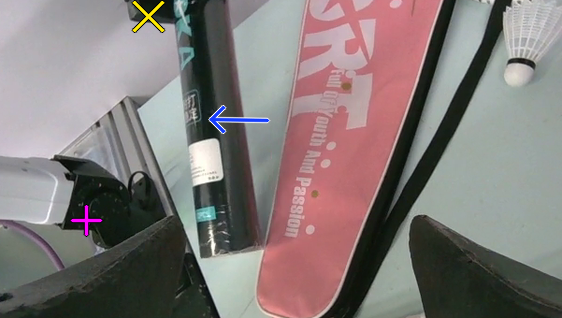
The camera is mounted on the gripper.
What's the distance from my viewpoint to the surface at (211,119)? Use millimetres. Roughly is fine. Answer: 414
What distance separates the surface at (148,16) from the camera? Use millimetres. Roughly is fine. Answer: 452
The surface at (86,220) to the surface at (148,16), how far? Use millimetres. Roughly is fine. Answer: 232
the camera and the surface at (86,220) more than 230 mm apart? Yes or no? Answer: yes
